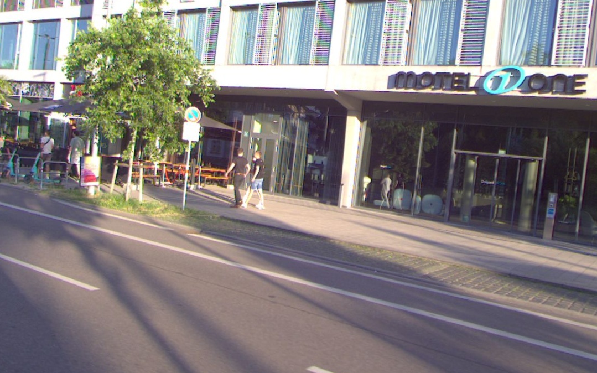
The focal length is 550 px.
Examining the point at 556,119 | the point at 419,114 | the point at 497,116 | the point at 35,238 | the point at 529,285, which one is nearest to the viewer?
the point at 35,238

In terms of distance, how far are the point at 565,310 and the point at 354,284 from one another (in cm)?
342

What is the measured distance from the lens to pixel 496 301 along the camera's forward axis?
867cm

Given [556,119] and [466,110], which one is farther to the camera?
[466,110]

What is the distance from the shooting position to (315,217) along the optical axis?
17.3 metres

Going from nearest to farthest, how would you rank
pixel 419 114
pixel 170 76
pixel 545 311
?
pixel 545 311 → pixel 170 76 → pixel 419 114

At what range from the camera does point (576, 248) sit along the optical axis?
1586 centimetres

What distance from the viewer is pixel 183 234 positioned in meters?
12.4

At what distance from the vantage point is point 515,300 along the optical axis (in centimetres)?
883

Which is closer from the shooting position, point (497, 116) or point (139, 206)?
point (139, 206)

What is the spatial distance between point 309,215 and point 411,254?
617cm

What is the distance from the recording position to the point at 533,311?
8.25 metres

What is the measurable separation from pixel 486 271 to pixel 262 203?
8.82m

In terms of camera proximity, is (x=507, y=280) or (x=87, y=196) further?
(x=87, y=196)

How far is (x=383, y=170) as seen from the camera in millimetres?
31503

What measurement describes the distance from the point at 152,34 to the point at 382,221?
29.2 feet

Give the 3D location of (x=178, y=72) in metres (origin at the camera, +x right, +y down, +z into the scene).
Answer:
(-3.16, -2.91, 14.73)

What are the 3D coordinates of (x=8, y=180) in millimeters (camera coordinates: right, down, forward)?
(-10327, -225, 20232)

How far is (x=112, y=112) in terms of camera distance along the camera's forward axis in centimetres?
1597

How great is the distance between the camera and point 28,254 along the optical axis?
7.86 metres

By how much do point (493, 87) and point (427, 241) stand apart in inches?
214

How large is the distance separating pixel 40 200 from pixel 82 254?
8.21 metres

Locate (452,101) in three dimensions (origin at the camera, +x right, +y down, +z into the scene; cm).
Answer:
(539, -284, 1866)
